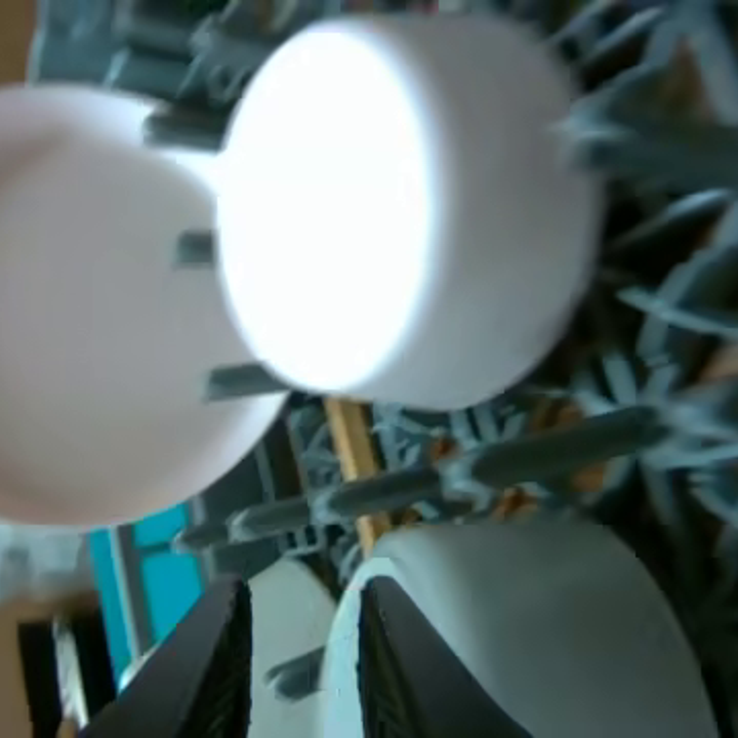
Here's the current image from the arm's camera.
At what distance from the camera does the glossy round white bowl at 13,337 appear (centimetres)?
25.8 centimeters
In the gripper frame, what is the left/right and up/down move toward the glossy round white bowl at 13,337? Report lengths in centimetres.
11.3 centimeters left / 2.6 centimeters down
